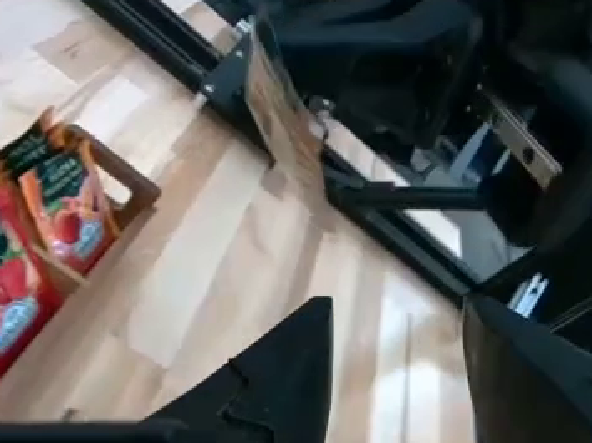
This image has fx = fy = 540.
1. How far is the held sachet near (275, 114) in front of your fingers, counting only the gripper's forward direction?
The held sachet near (275, 114) is 106 mm ahead.
2. Which way and how far, horizontally and vertically, to line the fingers up with the held sachet near (275, 114)?
Jog 39 mm left and 26 mm up.
